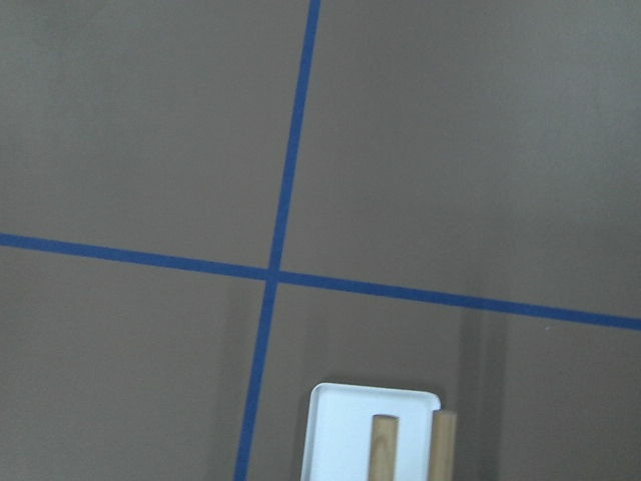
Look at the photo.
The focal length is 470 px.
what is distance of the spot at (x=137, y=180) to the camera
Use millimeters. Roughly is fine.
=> 401
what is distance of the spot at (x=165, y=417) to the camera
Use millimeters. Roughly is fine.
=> 371
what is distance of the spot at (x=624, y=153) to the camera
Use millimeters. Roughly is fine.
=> 439
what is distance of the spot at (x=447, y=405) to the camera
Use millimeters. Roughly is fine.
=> 389
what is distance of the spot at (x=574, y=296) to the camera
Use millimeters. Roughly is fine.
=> 412
